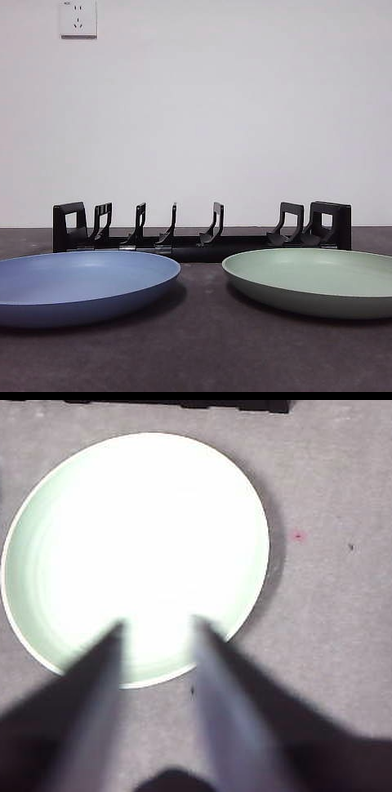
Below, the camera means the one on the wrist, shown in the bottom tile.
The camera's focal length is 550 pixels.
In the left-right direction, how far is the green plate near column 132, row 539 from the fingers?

left: 1.0 inches

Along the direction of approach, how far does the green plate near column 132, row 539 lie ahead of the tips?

11.0 inches

